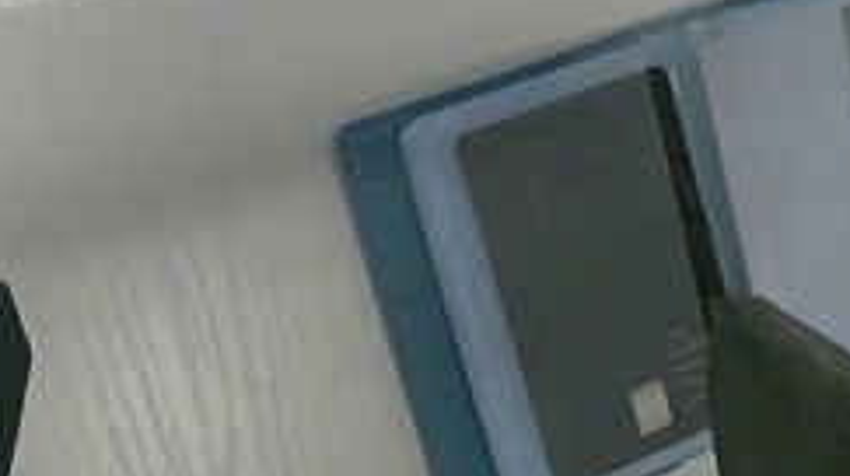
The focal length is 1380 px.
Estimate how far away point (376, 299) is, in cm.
30.8
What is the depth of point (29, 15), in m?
0.28
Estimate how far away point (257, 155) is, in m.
0.30
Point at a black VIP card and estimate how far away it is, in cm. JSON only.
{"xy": [578, 183], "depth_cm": 30.7}
